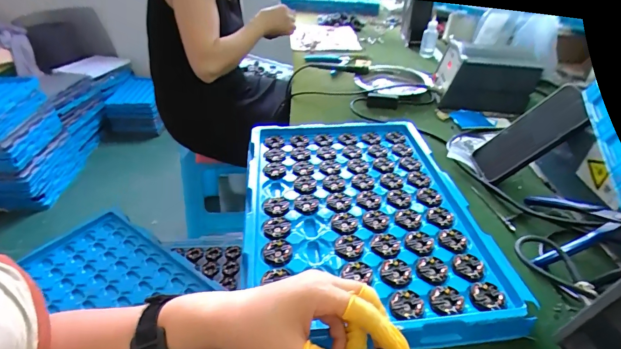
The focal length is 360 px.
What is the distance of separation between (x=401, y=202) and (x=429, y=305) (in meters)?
0.149

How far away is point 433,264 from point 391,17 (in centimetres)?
118.5

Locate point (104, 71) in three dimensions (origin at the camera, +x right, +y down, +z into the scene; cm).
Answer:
(-135.8, -68.1, 236.6)

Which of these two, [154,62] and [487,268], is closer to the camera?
[487,268]

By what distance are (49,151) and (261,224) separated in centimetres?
186.9

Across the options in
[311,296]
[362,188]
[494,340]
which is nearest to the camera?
[311,296]

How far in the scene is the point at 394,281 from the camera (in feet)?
1.184

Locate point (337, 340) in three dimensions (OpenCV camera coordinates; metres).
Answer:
(0.022, 0.137, 0.295)

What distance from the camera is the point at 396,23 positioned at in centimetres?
130.4

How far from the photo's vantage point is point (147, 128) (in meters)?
2.353

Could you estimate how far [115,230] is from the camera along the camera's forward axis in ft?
2.506

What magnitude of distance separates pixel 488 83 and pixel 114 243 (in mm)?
809

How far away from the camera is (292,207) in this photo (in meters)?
0.450

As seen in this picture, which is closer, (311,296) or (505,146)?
(311,296)

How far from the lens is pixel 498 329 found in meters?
0.318

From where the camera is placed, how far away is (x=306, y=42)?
1193 millimetres

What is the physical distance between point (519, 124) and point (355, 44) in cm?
80.6

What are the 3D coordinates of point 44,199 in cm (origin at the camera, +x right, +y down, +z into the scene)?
(-126.8, 12.0, 171.0)

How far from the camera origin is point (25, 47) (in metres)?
2.253

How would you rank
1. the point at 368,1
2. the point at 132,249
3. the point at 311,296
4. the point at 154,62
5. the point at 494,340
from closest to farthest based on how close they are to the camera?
1. the point at 311,296
2. the point at 494,340
3. the point at 132,249
4. the point at 154,62
5. the point at 368,1

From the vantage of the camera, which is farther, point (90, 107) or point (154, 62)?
point (90, 107)

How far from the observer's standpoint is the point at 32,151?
168.4cm

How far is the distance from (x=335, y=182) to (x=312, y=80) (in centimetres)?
44.5
